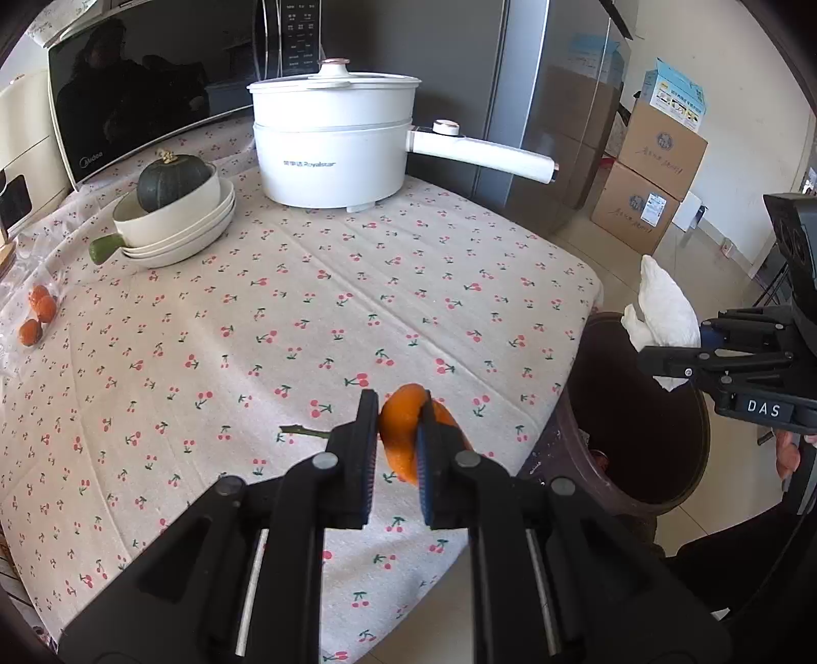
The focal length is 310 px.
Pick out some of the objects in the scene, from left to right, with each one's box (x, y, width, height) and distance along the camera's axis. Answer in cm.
white bowl: [112, 164, 108, 83]; 24.5 cm
white bowl: [124, 179, 111, 78]; 32.6 cm
white bowl: [129, 204, 106, 65]; 29.7 cm
dark green pumpkin: [137, 151, 75, 62]; 26.2 cm
white electric pot: [249, 59, 309, 152]; 30.4 cm
small orange fruit: [378, 384, 81, 101]; 10.3 cm
brown cardboard box: [591, 162, 89, 92]; 91.8 cm

